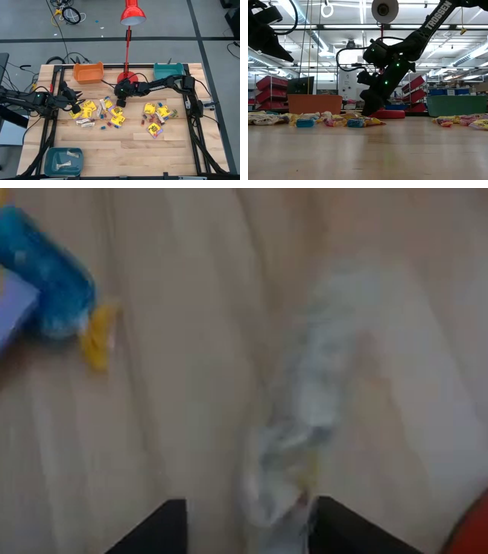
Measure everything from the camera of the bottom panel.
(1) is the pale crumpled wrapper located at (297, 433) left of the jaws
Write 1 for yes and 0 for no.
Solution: 0
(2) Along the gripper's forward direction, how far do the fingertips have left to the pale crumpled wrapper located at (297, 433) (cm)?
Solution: That'd be 1.5 centimeters.
